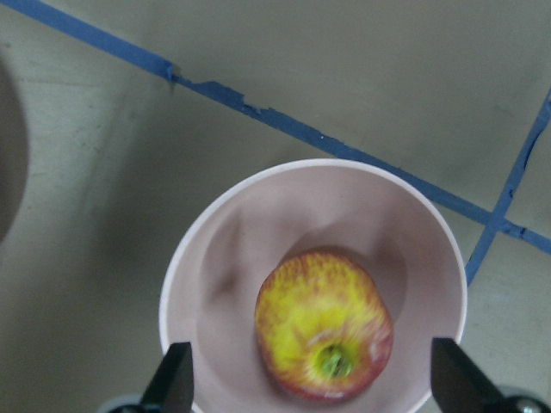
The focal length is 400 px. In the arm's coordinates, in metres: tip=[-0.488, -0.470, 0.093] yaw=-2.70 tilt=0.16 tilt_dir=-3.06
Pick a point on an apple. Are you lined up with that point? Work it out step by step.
Apple: at (324, 329)
Going straight down, the gripper lands at: (292, 313)
Offset right in the image ~ 0.015 m
Offset up in the image ~ -0.007 m
Image right, in the arm's axes = (cos(yaw), sin(yaw)) = (cos(-2.70), sin(-2.70)) = (-0.904, -0.427)
Image up, in the arm's axes = (-sin(yaw), cos(yaw)) = (0.427, -0.904)
Move = offset right * image right + offset up * image up = 0.015 * (-0.904, -0.427) + (-0.007) * (0.427, -0.904) = (-0.017, 0.000) m
Target = tip + move = (-0.488, -0.470) + (-0.017, 0.000) = (-0.505, -0.470) m
Length of the move = sqrt((-0.017)**2 + 0.000**2) = 0.017 m
Lined up (within 0.02 m)? 0.017 < 0.02, so yes
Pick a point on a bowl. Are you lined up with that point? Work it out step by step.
Bowl: at (350, 206)
Going straight down, the gripper lands at: (292, 313)
Offset right in the image ~ 0.046 m
Offset up in the image ~ 0.044 m
Image right, in the arm's axes = (cos(yaw), sin(yaw)) = (cos(-2.70), sin(-2.70)) = (-0.904, -0.427)
Image up, in the arm's axes = (-sin(yaw), cos(yaw)) = (0.427, -0.904)
Move = offset right * image right + offset up * image up = 0.046 * (-0.904, -0.427) + 0.044 * (0.427, -0.904) = (-0.023, -0.059) m
Target = tip + move = (-0.488, -0.470) + (-0.023, -0.059) = (-0.511, -0.529) m
Length of the move = sqrt((-0.023)**2 + (-0.059)**2) = 0.063 m
Lined up (within 0.02 m)? 0.063 >= 0.02, so no
